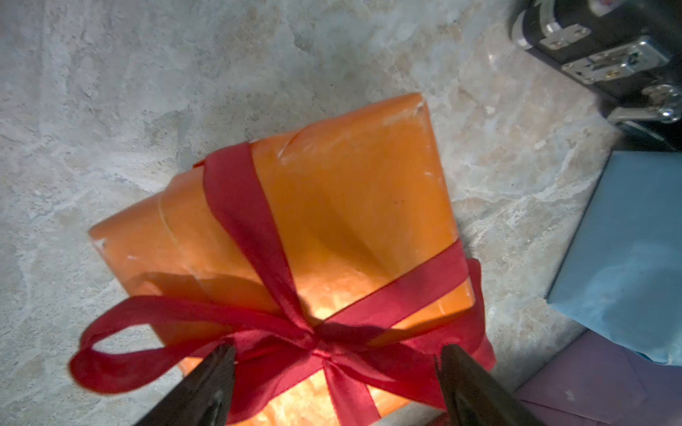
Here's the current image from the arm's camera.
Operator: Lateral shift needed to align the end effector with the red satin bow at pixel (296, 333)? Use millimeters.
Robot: left by 16 millimeters
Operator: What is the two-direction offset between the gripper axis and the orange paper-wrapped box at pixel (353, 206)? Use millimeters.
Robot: right by 7 millimeters / up by 48 millimeters
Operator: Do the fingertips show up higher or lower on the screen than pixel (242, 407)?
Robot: higher
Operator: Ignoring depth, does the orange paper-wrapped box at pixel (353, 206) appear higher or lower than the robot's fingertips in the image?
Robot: higher
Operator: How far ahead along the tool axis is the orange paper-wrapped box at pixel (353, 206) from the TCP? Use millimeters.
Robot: about 26 millimeters
